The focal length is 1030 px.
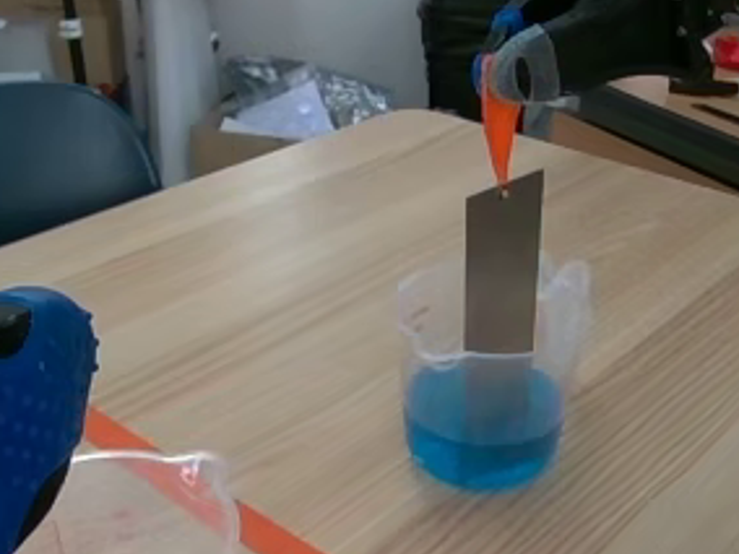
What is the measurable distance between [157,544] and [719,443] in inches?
11.75

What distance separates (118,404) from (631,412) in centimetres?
27.4

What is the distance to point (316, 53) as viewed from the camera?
8.982ft

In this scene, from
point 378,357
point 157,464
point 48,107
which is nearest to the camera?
point 157,464

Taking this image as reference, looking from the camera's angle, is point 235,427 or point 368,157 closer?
point 235,427

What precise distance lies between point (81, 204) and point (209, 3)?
1.967m

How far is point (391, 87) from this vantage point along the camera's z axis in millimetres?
2808

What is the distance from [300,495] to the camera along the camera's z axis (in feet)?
1.572

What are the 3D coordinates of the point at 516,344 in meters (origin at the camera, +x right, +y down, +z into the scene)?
(0.067, 0.031, 0.463)

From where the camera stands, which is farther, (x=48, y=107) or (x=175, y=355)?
(x=48, y=107)

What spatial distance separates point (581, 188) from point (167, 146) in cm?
189.5

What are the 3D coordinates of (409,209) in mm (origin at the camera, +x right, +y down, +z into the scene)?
(31, -51, 794)

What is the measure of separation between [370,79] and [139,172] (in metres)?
2.013

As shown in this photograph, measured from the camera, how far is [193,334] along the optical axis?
0.616 meters

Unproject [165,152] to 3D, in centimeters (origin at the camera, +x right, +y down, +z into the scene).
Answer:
(-50.6, -30.8, 259.7)

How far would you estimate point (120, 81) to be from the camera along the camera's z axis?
2.619 meters

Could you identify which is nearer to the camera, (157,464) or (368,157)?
(157,464)

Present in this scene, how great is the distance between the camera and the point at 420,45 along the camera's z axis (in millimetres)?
2780

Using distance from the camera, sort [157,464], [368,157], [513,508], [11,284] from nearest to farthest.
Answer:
1. [157,464]
2. [513,508]
3. [11,284]
4. [368,157]

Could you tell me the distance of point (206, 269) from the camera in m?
0.698

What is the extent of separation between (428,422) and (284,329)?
17.8cm

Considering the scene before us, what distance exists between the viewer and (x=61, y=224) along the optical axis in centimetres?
80.5

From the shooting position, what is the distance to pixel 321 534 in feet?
1.489
